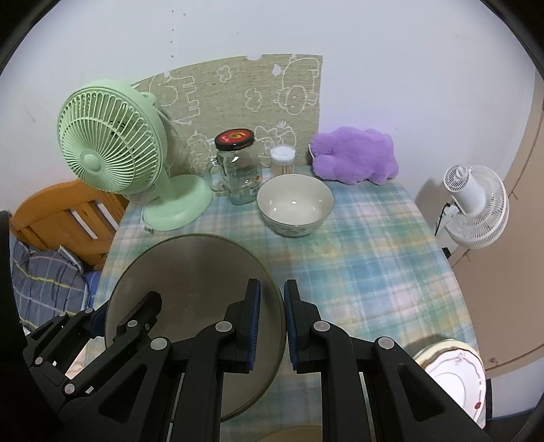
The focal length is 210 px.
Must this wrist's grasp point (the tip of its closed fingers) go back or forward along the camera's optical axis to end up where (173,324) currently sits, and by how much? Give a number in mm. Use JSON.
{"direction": "forward", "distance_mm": 27}

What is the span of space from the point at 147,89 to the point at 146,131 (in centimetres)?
22.8

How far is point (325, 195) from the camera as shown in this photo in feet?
1.122

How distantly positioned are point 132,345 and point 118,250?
37.9 cm

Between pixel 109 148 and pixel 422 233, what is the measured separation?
0.560 metres

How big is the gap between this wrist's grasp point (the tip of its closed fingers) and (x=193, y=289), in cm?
6.8

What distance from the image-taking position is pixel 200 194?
0.430 metres

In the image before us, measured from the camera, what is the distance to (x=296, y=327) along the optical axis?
7.8 centimetres

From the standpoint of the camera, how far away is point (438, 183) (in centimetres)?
58.8

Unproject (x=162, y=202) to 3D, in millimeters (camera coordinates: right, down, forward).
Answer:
(-237, -68, 417)

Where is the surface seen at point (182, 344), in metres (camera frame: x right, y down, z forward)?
(-0.036, 0.046, 0.072)

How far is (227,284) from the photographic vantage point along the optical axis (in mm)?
146

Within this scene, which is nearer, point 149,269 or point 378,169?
point 149,269

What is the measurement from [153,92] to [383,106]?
53.1 centimetres

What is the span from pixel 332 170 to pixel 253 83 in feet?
0.829

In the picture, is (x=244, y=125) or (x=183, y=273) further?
(x=244, y=125)

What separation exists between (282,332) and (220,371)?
44mm

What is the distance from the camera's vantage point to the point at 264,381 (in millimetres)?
89

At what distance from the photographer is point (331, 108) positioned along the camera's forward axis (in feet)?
1.315

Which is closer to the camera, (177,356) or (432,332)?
(177,356)

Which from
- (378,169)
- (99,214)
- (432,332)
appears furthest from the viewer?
(99,214)

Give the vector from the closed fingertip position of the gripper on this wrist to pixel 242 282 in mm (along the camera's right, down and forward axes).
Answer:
(-20, -4, 7)

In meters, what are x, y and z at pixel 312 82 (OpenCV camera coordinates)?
(0.090, -0.317, 0.352)

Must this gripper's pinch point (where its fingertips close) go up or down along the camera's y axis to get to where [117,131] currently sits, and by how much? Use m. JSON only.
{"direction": "up", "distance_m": 0.162}

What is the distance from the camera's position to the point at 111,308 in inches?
4.30

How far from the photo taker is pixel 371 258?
32.8 cm

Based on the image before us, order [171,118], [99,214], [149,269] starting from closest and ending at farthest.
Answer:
1. [149,269]
2. [171,118]
3. [99,214]
